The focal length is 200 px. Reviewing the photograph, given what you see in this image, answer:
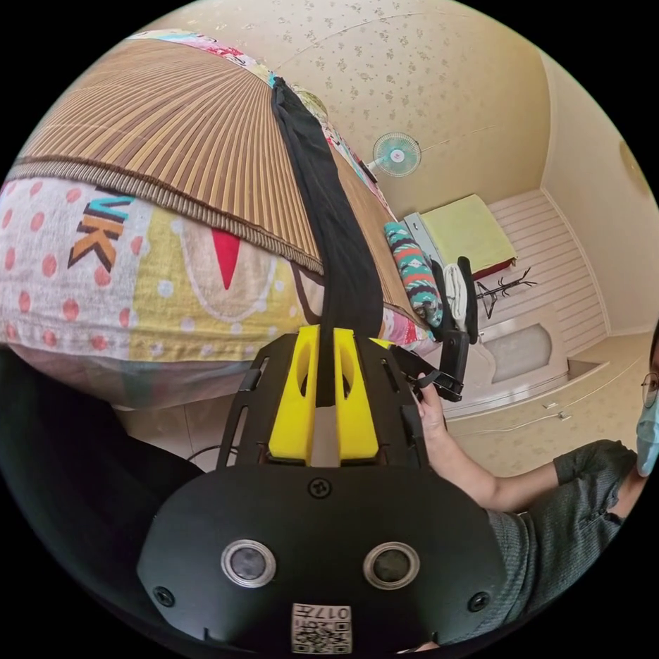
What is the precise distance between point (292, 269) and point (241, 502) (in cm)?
16.7

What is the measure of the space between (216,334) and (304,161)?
13.06 inches

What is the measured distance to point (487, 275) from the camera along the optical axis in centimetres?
209.7

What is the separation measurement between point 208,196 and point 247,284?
2.81 inches

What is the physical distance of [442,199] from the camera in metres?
2.06

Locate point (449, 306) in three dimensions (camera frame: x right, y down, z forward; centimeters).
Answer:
(61.3, -11.7, 91.2)

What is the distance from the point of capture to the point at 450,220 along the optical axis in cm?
212.8

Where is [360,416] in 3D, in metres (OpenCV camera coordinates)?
(0.012, 0.033, 0.072)

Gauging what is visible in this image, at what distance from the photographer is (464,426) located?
137.4 centimetres

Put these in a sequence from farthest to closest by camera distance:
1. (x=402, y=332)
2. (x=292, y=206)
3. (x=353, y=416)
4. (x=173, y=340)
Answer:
(x=402, y=332) > (x=292, y=206) > (x=173, y=340) > (x=353, y=416)

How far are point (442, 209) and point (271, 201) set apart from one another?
297.8 centimetres

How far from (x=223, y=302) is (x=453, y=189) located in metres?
3.01

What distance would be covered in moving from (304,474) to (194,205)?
0.15 metres

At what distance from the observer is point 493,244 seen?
73.03 inches

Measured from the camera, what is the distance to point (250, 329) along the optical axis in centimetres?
14.2

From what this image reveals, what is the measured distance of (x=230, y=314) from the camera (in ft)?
0.41

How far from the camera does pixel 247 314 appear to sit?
13.6cm

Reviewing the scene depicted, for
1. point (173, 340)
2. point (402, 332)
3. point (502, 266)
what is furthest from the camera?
point (502, 266)

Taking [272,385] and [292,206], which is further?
[292,206]

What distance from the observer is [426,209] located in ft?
7.36

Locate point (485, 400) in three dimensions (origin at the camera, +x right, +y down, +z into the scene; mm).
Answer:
(2104, 945, 2084)

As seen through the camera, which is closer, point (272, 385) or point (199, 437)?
point (272, 385)

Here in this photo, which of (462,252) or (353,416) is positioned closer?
(353,416)
